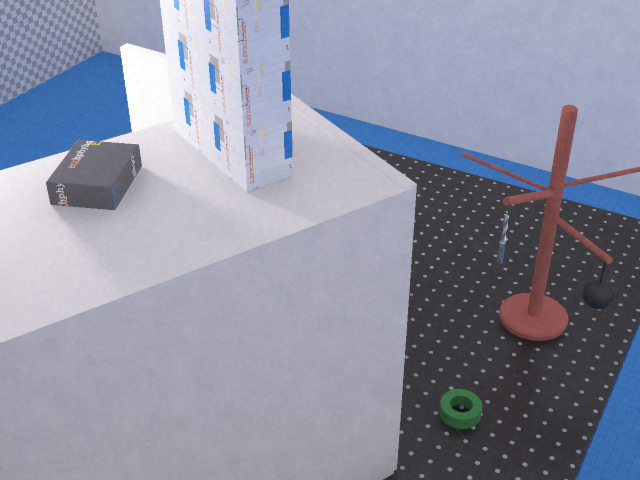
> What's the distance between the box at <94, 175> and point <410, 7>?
261.1 centimeters
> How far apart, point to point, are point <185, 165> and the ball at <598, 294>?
60.3 centimeters
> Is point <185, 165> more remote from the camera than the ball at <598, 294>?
no
